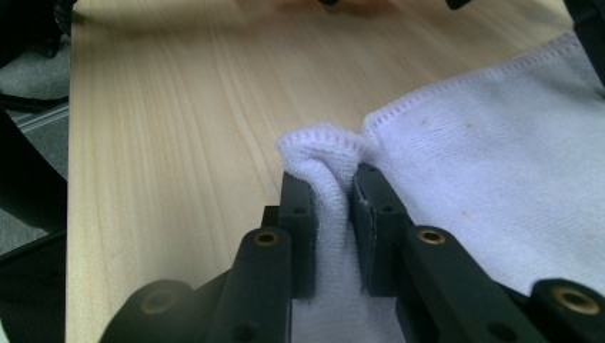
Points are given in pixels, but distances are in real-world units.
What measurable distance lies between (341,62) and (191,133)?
8.6 cm

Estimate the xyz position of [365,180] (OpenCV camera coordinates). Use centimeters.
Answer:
(1.9, 0.2, 9.1)

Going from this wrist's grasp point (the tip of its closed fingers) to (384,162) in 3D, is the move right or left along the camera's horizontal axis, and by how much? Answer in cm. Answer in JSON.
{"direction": "right", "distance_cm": 2.2}

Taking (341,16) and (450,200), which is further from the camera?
(341,16)

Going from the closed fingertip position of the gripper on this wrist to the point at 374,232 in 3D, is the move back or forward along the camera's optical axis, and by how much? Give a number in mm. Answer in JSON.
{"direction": "back", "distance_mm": 36}

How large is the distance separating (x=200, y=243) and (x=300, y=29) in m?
0.13

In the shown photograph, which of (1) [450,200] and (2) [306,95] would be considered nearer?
(1) [450,200]

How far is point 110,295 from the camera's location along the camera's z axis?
0.11m

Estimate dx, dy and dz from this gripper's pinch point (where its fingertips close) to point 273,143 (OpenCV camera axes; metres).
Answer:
(-0.021, -0.021, 0.025)

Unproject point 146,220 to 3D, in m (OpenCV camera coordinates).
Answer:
(-0.063, 0.020, 0.124)

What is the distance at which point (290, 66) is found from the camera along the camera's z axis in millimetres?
164

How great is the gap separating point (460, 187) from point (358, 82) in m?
0.08

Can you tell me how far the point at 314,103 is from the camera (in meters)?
0.15

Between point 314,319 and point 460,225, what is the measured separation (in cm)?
5.5

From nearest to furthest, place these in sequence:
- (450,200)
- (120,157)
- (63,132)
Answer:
1. (450,200)
2. (120,157)
3. (63,132)

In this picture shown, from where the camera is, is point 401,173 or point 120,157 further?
point 120,157

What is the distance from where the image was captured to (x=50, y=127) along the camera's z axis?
3.150 ft

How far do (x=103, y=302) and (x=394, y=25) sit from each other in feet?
0.64

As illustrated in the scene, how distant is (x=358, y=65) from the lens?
16.4 cm

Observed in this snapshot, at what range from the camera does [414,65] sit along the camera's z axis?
0.538 feet

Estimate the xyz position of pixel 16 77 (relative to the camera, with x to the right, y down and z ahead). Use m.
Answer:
(-0.990, -0.328, 1.070)

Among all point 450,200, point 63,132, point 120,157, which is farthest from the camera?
point 63,132

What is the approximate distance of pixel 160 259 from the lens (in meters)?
0.12

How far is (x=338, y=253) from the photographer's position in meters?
0.09

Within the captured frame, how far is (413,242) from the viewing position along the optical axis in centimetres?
6.7

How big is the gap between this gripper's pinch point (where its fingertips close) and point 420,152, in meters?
0.04

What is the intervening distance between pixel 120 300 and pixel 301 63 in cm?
13.4
